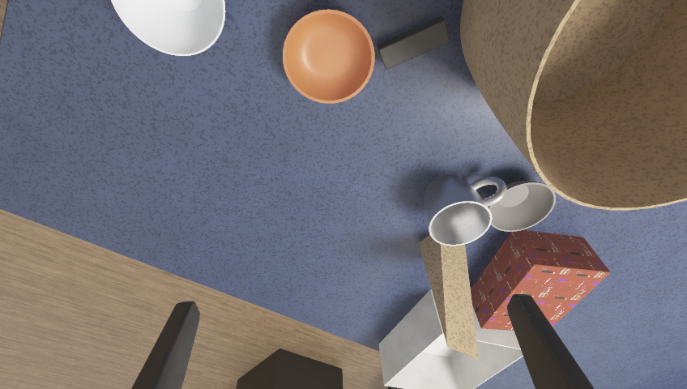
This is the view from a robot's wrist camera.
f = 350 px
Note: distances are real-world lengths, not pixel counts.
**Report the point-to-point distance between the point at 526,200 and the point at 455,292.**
15.6 centimeters.

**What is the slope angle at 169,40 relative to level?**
59 deg.

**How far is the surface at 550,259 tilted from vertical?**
0 deg.

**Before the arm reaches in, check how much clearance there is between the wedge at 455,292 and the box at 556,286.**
5.8 centimeters.

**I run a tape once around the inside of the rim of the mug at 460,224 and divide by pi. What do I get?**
7.0 centimeters.

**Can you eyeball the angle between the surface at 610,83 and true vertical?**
7 deg.

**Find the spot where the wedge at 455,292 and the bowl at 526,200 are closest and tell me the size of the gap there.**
6.7 centimeters.

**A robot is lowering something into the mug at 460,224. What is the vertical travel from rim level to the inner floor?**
5.2 centimeters.

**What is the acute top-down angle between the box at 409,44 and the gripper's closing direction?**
24 deg.

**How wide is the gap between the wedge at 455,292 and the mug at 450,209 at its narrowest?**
3.4 centimeters.

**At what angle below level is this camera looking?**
50 deg.

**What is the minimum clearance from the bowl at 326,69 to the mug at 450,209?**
16.0 centimeters.

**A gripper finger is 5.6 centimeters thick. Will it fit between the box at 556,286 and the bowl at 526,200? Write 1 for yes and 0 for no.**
0

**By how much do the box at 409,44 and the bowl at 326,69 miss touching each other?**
0.7 centimeters.

